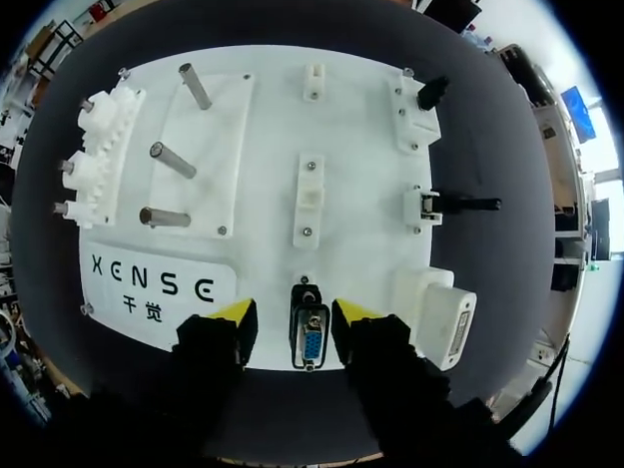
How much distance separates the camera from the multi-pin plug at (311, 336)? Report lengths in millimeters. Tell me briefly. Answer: Measured from the camera, the multi-pin plug at (311, 336) is 82 millimeters away.
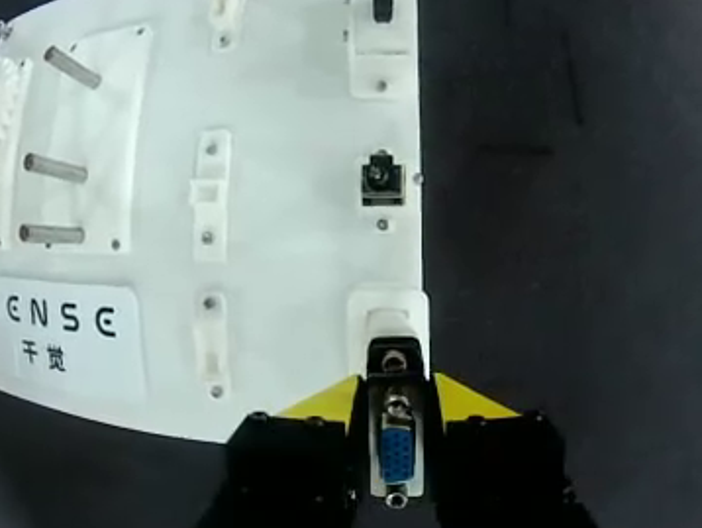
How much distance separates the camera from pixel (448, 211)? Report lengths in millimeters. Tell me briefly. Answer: Measured from the camera, pixel (448, 211) is 186 millimeters away.
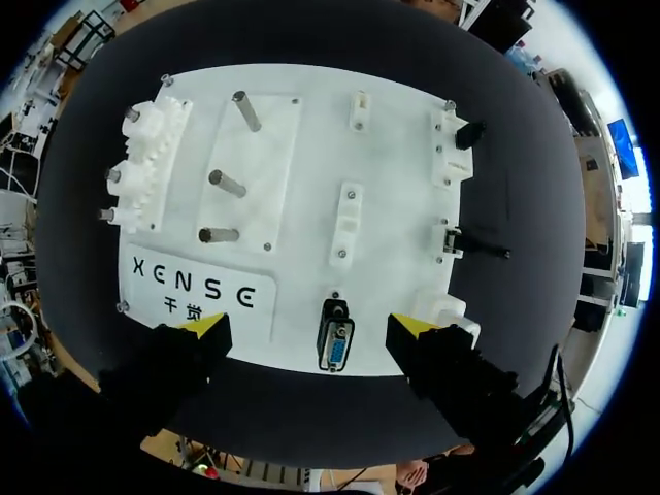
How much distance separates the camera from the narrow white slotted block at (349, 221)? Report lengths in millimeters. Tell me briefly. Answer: Measured from the camera, the narrow white slotted block at (349, 221) is 146 millimeters away.
